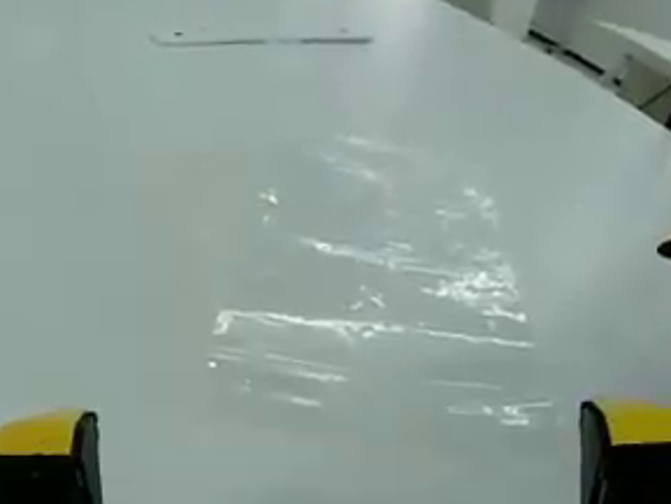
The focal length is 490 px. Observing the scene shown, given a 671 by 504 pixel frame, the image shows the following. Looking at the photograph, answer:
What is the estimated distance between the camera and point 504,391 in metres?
0.240

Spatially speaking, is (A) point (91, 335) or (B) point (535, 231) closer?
(A) point (91, 335)

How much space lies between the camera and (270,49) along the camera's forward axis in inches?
21.56

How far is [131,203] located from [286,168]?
0.392 ft

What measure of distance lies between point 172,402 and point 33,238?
0.437 feet

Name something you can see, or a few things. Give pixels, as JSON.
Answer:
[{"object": "clear zip bag", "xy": [370, 291]}]

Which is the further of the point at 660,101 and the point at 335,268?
the point at 660,101

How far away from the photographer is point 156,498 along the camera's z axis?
0.164m

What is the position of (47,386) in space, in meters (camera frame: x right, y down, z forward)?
(-0.125, 0.062, 0.184)

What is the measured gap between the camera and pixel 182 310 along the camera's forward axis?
238 mm

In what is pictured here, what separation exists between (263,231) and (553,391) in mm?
193

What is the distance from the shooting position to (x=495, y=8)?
3681 mm

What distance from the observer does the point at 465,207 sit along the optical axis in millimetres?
370

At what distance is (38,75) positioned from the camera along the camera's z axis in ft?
1.275

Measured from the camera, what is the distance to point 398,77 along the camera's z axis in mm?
564

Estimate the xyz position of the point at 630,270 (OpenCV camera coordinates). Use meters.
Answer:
(0.240, 0.021, 0.352)

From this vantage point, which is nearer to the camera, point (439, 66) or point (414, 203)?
point (414, 203)

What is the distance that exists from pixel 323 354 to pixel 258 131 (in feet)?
0.727
